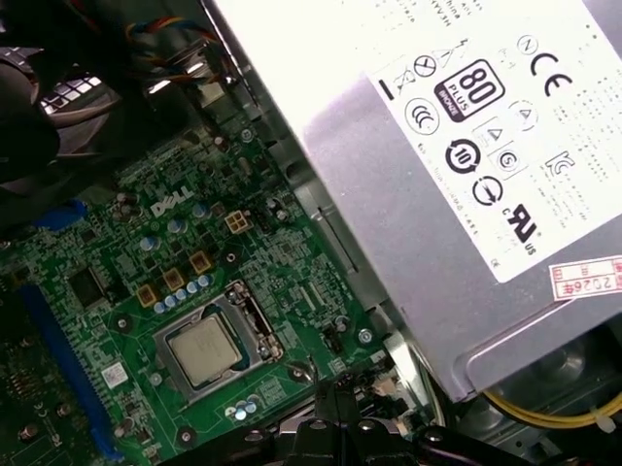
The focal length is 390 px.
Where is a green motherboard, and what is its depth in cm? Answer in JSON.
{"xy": [195, 290], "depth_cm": 21.3}
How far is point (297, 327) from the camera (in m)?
0.22
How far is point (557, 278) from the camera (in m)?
0.07
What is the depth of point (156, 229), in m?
0.22
